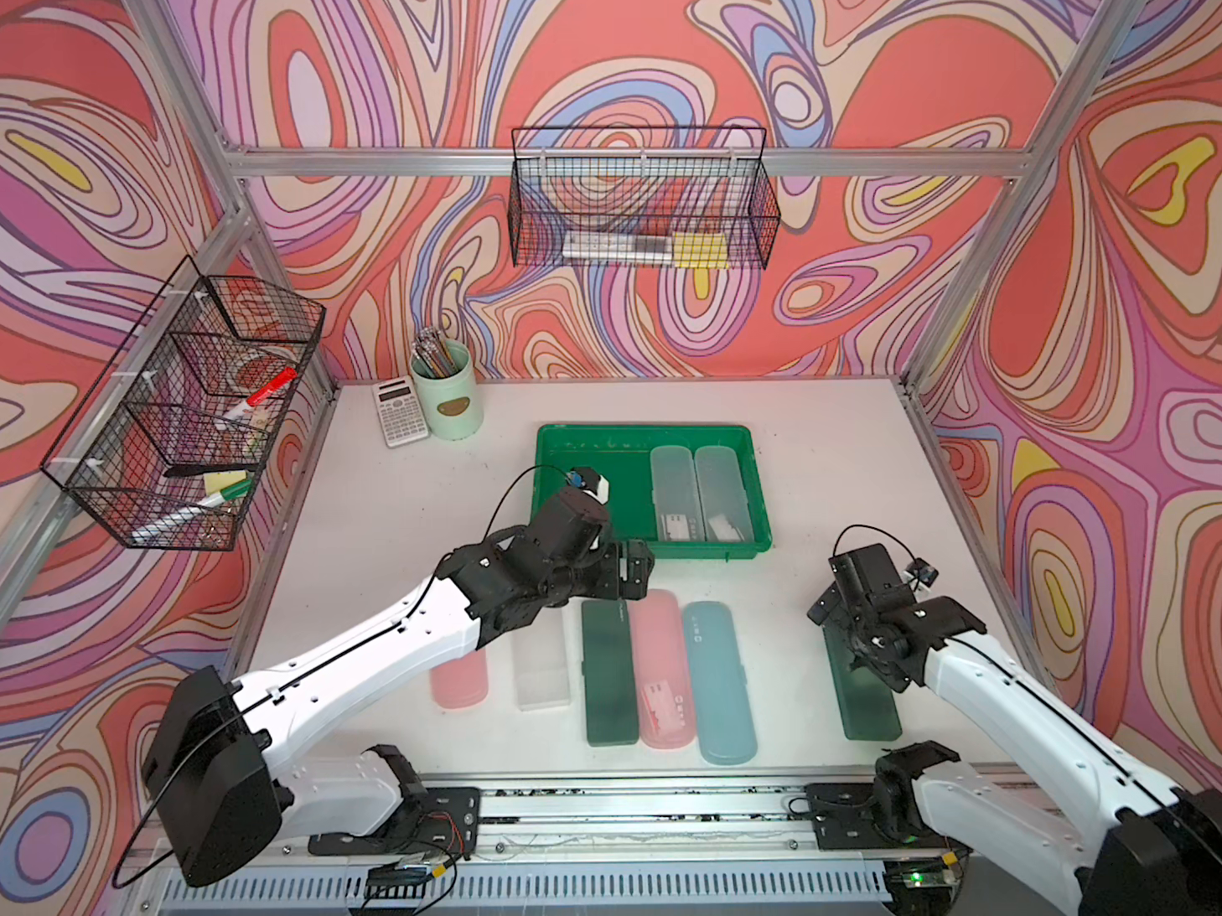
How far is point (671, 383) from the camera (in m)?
1.269
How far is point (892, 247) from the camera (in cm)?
105.3
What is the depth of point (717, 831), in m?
0.746
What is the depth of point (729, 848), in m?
0.742
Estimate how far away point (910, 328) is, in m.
1.182
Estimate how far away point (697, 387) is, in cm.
126.2
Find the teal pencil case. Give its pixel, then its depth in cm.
(725, 719), 82.2 cm
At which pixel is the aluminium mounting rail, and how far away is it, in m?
(730, 818), 0.763 m
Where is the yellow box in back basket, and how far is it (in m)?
(711, 250), 0.938 m
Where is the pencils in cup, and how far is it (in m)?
(430, 349), 1.039 m
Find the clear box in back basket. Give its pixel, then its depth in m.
(608, 248), 0.835 m
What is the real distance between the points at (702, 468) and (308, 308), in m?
0.678
